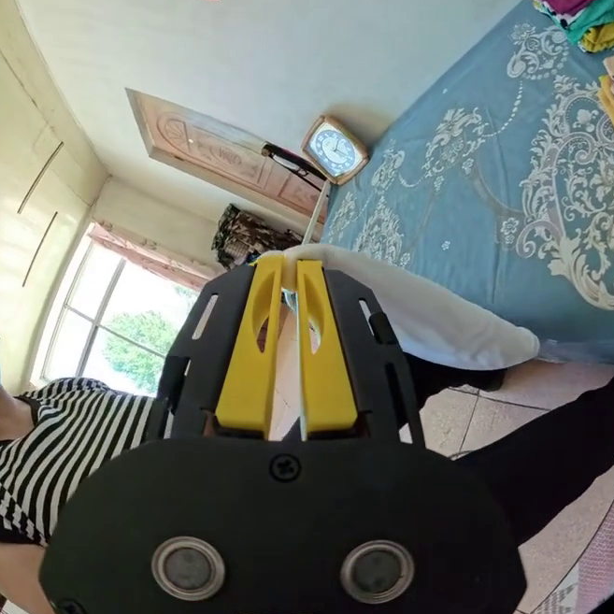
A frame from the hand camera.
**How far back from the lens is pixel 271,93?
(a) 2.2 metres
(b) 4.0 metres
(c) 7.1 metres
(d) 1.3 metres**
(d) 1.3 metres

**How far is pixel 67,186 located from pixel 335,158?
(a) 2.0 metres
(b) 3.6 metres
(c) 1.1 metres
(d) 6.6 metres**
(b) 3.6 metres

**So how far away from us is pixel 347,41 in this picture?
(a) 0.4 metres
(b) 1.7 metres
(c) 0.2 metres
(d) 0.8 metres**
(d) 0.8 metres

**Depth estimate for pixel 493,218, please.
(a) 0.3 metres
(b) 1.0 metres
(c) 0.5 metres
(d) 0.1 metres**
(c) 0.5 metres

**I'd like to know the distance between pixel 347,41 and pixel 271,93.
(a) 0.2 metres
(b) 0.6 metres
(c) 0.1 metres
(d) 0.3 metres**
(b) 0.6 metres

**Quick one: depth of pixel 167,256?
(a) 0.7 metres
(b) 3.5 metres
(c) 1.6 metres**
(b) 3.5 metres

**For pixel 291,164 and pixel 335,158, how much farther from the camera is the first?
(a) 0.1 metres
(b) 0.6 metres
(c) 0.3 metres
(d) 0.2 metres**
(c) 0.3 metres

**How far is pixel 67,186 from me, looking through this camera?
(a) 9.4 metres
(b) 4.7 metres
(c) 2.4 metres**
(c) 2.4 metres

